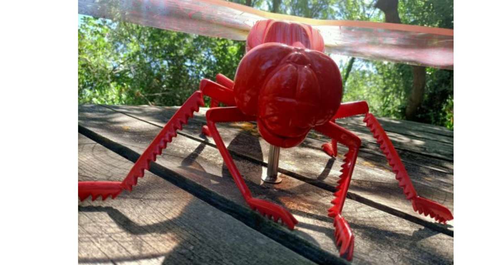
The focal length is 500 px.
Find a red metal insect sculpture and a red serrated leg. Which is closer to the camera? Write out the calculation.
Red metal insect sculpture: pixel (281, 119), depth ≈ 73.7 cm
Red serrated leg: pixel (342, 186), depth ≈ 86.4 cm
Compare the depths: 73.7 < 86.4
Closer: red metal insect sculpture
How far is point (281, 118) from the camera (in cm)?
73.6
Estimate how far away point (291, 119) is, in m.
0.730
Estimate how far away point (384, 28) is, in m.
1.264
